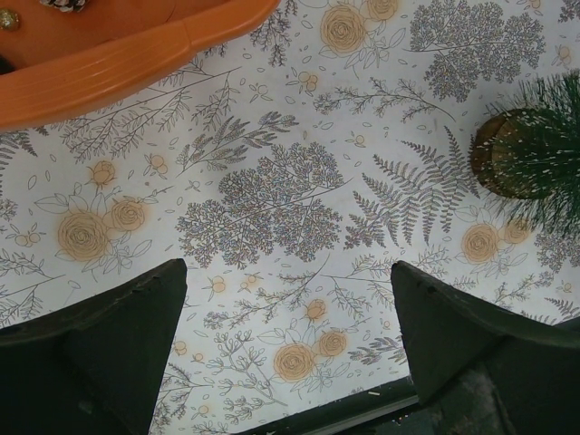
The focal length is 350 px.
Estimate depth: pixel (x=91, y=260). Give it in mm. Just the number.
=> 299
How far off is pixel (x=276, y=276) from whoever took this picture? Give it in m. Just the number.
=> 0.323
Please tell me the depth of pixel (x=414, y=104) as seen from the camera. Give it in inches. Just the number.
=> 12.4
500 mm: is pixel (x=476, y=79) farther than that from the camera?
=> nope
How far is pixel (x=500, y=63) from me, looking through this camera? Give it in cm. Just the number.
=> 32.0
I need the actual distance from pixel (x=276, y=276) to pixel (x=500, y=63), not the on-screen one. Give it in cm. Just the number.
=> 28.2
